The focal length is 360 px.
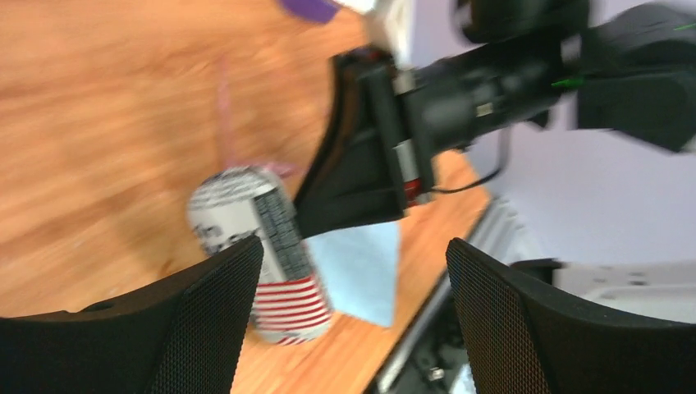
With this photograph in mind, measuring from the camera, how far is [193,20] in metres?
0.367

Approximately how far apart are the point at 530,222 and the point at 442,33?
387 millimetres

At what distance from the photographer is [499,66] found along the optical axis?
0.214 metres

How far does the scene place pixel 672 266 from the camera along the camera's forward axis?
311 mm

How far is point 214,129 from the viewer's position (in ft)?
1.120

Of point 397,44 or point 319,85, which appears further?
point 319,85

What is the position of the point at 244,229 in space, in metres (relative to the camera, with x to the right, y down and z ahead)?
(-0.068, 0.018, 0.219)

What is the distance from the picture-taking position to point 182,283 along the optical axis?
0.092 m

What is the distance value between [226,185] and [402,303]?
28.0cm

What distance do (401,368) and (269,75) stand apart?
36.4 centimetres

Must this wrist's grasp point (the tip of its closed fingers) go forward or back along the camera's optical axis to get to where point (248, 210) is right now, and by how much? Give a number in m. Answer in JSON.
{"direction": "forward", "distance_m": 0.065}

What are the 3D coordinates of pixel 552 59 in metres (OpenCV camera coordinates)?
(0.122, -0.086, 0.215)

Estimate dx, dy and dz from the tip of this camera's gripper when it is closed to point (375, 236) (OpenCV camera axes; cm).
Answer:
(2.6, 2.5, 28.1)

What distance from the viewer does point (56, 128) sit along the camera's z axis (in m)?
0.259

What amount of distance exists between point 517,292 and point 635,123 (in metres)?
0.168

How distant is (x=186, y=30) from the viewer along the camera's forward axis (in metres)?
0.358

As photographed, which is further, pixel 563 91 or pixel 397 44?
pixel 563 91

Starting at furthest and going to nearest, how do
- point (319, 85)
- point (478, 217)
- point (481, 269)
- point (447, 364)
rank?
point (478, 217), point (319, 85), point (447, 364), point (481, 269)

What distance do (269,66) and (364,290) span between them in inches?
11.00

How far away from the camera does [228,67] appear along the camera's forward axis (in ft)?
1.236

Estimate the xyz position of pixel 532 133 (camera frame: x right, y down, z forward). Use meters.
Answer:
(0.304, -0.115, 0.603)

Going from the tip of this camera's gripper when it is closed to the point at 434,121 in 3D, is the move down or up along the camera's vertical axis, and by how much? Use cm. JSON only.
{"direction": "up", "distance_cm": 6.6}

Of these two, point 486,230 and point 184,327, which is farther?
point 486,230

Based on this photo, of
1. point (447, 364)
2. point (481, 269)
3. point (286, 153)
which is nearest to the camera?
point (481, 269)

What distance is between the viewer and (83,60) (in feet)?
0.938

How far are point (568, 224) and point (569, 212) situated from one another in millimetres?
26

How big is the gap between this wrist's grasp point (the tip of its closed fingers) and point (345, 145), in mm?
81
